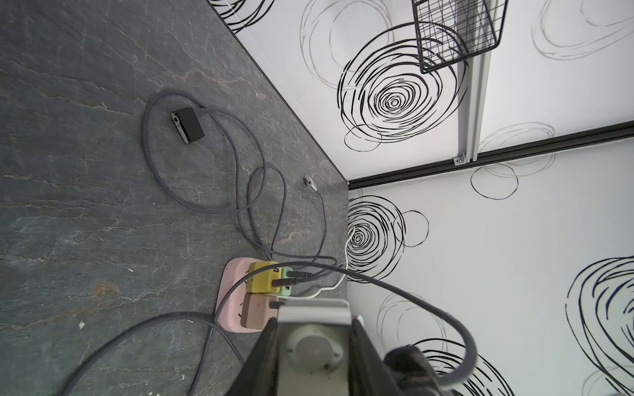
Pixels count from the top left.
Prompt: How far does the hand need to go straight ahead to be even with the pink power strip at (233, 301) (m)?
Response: Roughly 0.153 m.

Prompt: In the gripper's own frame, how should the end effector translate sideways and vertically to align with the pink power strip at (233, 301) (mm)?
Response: Left: 112 mm / down: 168 mm.

